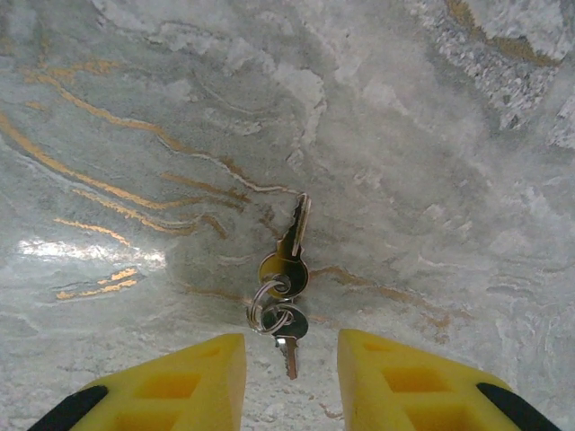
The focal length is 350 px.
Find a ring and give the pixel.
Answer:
[254,313]

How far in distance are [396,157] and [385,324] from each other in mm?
52

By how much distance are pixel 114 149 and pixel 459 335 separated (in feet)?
0.38

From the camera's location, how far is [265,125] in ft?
0.27

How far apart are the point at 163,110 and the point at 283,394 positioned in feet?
0.30

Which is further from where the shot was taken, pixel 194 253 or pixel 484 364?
pixel 484 364

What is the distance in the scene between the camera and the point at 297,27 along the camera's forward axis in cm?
7.7

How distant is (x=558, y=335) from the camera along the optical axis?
0.12 m

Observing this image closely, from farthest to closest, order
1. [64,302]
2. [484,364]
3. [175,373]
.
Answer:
1. [484,364]
2. [64,302]
3. [175,373]

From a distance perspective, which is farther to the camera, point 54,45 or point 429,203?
point 429,203

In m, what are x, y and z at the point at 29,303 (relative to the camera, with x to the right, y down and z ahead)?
(-0.068, 0.023, 0.091)

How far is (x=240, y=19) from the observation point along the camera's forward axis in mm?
75

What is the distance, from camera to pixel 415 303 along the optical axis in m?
0.11

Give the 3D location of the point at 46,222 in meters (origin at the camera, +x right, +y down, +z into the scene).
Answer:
(-0.059, 0.002, 0.084)

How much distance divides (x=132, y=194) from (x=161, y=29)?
0.124 ft

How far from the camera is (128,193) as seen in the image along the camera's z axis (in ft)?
0.28

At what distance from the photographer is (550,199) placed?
10.0cm

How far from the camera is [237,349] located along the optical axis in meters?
0.08
